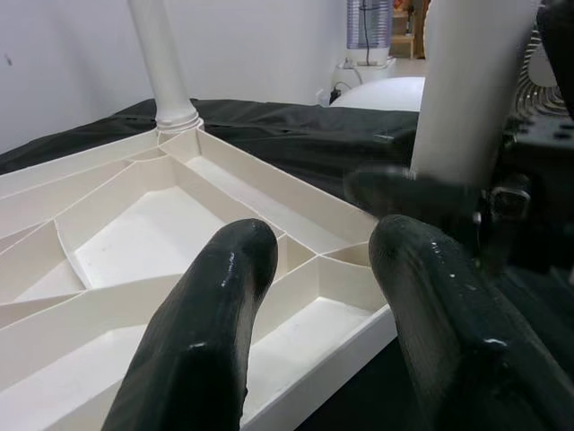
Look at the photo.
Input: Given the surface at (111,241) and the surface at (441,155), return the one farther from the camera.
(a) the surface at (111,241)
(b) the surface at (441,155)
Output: a
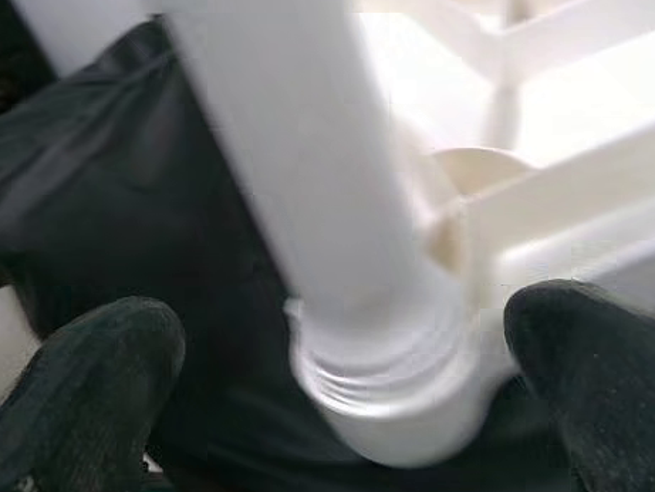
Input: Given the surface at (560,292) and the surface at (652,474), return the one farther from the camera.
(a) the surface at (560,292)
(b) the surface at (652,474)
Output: a
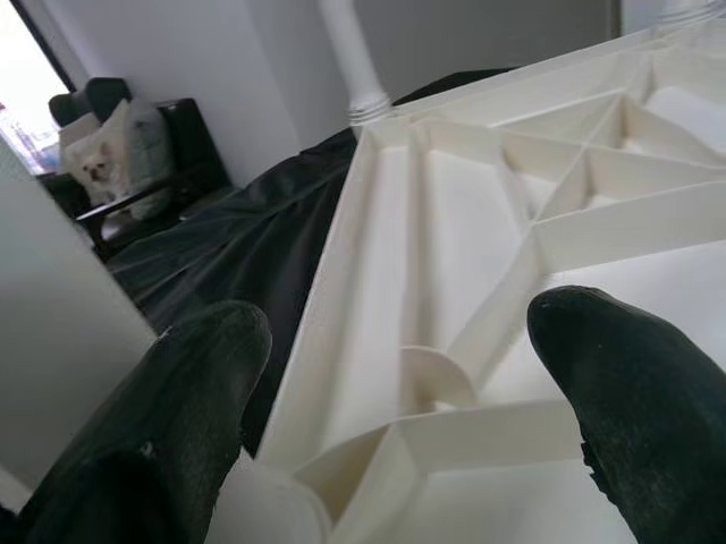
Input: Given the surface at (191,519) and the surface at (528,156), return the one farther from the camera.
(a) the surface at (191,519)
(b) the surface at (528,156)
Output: b
